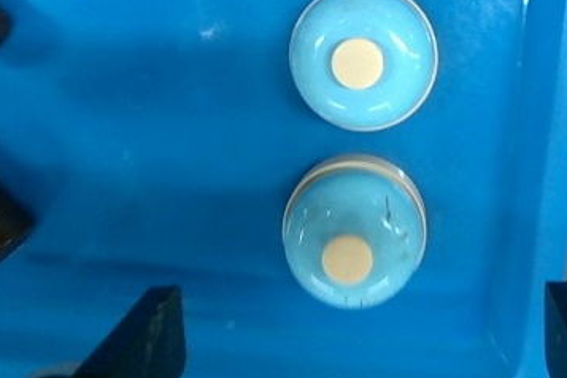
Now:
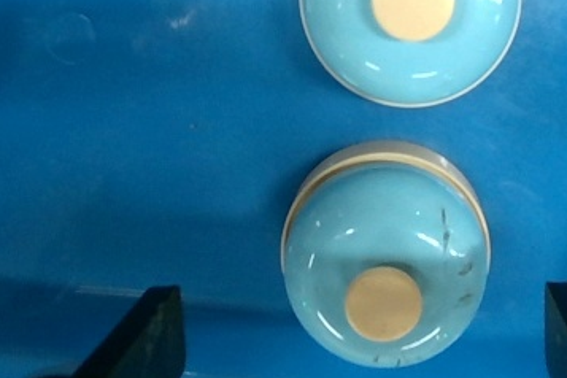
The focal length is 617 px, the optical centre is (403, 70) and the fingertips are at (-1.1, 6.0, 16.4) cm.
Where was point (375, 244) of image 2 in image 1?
[342, 221]
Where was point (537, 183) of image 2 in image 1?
[460, 180]
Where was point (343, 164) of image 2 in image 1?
[324, 170]
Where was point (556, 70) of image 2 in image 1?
[469, 102]
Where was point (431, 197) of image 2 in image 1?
[379, 190]
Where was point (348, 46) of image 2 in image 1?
[320, 92]
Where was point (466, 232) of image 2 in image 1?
[402, 212]
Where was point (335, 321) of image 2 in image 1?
[317, 273]
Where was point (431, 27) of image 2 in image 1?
[370, 80]
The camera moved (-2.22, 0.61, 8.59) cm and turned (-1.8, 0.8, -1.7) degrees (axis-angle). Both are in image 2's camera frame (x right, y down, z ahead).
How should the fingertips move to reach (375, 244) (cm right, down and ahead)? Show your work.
In image 1: (342, 221)
Lens distortion: small
Corrected for the turn = (342, 221) rotated by (1.8, -0.8, 1.7) degrees = (330, 199)
Shift in x = 330 - 375 = -45 px
Pixels from centre = 330 - 403 = -73 px
Depth = (focal length × move right - pixels from centre × move ahead) / shift = (617 × (-2.22) - (-73) × 8.59) / (-45) = (-1369.74 - (-627.07)) / (-45) = -742.67 / (-45) = 16.5 cm
Right of the camera = (x - centre x) × depth / focal length = (375 - 403) × 16.5 / 617 = -0.7 cm
Down from the camera = (y - centre y) × depth / focal length = (244 - 70) × 16.5 / 617 = 4.7 cm
From the fingertips = (right, down, depth) - fingertips = (-0.7, 4.7, 16.5) - (-1.1, 6.0, 16.4) = (0.4, -1.3, 0.1) cm
Between the fingers? maybe
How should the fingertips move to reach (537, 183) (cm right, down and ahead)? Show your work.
In image 1: (460, 180)
Lens distortion: small
Corrected for the turn = (460, 180) rotated by (1.8, -0.8, 1.7) degrees = (448, 161)
Shift in x = 448 - 537 = -89 px
Pixels from centre = 448 - 403 = 45 px
Depth = (focal length × move right - pixels from centre × move ahead) / shift = (617 × (-2.22) - 45 × 8.59) / (-89) = (-1369.74 - 386.55) / (-89) = -1756.29 / (-89) = 19.7 cm
Right of the camera = (x - centre x) × depth / focal length = (537 - 403) × 19.7 / 617 = 4.3 cm
Down from the camera = (y - centre y) × depth / focal length = (183 - 70) × 19.7 / 617 = 3.6 cm
From the fingertips = (right, down, depth) - fingertips = (4.3, 3.6, 19.7) - (-1.1, 6.0, 16.4) = (5.4, -2.4, 3.3) cm
Between the fingers? no
